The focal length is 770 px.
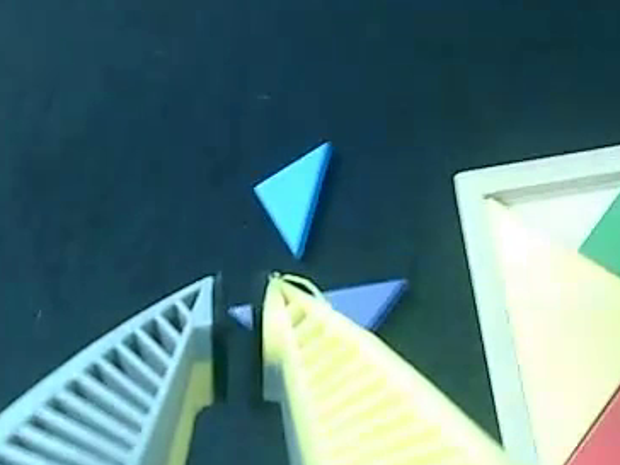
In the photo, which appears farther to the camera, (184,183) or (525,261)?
(184,183)

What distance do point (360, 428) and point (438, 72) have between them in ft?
0.76

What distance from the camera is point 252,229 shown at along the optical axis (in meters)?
0.30

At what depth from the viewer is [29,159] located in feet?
1.13

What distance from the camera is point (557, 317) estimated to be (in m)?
0.26

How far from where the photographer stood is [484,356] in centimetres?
26.9

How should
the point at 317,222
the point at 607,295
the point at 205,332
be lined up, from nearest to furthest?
the point at 205,332 → the point at 607,295 → the point at 317,222

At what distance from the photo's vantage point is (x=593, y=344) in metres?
0.26

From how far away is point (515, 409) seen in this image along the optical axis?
25.9 centimetres

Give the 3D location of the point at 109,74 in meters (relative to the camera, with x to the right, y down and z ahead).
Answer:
(-0.092, -0.073, 0.349)

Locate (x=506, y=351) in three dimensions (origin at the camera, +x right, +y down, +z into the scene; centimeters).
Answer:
(6.5, 3.9, 26.6)

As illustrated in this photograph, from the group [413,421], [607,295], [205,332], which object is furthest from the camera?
[607,295]

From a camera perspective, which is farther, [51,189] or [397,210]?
[51,189]

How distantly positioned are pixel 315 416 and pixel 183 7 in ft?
0.95

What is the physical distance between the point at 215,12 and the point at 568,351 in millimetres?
205

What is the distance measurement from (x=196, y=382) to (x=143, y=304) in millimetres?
196

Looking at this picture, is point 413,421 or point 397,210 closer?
point 413,421

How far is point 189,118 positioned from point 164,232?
52 mm

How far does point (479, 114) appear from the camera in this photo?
0.974ft

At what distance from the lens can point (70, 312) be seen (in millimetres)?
312

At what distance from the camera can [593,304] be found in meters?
0.26

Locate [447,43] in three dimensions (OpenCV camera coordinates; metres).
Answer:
(0.055, -0.076, 0.311)

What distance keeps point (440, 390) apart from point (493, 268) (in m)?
0.05
